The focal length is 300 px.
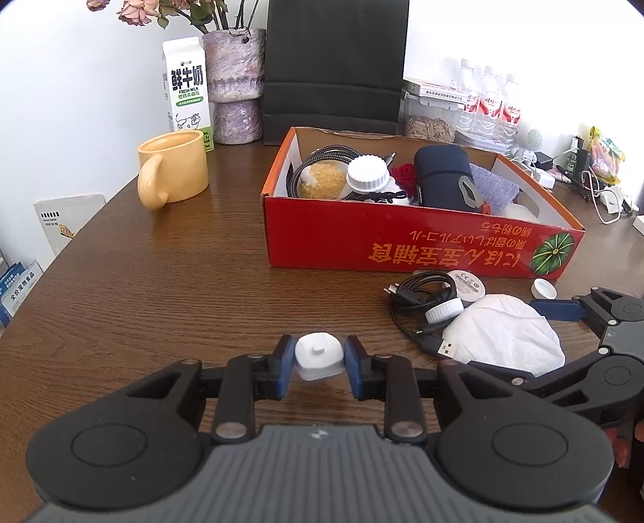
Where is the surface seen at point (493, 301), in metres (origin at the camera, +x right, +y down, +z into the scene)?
(0.143, 0.027, 0.218)

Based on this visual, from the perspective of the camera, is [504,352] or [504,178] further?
[504,178]

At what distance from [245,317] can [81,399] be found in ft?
0.48

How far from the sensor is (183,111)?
44.6 cm

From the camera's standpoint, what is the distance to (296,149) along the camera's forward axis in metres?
0.39

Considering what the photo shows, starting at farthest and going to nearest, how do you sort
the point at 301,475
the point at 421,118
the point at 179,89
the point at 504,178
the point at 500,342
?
1. the point at 421,118
2. the point at 179,89
3. the point at 504,178
4. the point at 500,342
5. the point at 301,475

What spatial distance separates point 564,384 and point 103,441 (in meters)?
0.20

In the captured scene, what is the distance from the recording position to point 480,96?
1.679ft

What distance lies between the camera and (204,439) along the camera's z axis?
2.21 inches

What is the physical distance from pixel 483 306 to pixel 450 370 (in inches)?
6.04

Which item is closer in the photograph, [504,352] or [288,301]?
[504,352]

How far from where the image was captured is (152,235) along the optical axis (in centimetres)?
30.3

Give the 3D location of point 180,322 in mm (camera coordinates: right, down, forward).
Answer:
(-108, 42, 213)

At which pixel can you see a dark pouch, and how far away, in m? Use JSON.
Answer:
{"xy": [443, 177], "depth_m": 0.317}

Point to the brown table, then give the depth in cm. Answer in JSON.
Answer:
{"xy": [161, 282], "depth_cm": 24.6}

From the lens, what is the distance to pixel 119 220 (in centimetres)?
32.9

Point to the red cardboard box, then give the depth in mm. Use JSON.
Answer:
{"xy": [403, 250], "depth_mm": 246}

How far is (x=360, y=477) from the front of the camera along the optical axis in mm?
45

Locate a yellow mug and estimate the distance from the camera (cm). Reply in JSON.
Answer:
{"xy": [173, 169], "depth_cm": 33.0}

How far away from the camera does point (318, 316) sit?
0.741 ft

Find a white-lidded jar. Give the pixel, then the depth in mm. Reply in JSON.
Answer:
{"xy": [368, 173], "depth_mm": 262}

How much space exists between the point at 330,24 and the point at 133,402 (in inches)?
22.91
